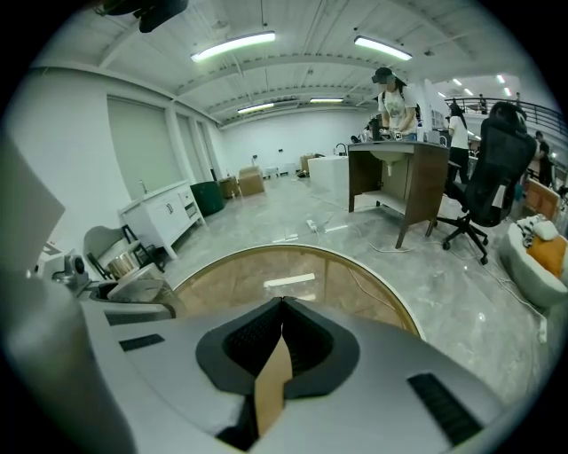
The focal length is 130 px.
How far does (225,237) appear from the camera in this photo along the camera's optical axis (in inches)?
62.15

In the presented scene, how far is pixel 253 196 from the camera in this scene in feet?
10.312

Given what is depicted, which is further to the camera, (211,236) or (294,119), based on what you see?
(294,119)

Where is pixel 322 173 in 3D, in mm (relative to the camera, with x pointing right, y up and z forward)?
(789, 1155, 2565)

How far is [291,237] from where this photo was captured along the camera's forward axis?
129.8cm

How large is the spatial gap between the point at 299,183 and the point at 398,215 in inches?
102.41

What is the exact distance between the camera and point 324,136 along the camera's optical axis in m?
4.661

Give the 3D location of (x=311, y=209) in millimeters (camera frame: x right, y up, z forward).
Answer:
(367, 273, 1784)

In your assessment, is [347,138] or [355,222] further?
[347,138]

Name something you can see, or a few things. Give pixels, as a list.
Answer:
- office chair (484,191)
- table (354,279)

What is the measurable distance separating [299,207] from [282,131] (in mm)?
4378

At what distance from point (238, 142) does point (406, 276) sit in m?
6.072

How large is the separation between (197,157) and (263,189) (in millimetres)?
2186

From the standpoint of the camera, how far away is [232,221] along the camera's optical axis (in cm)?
198.8

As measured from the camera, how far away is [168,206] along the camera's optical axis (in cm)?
136.9

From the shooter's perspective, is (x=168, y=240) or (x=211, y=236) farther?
(x=211, y=236)

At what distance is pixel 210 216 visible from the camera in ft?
8.027

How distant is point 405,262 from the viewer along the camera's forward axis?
74.7cm
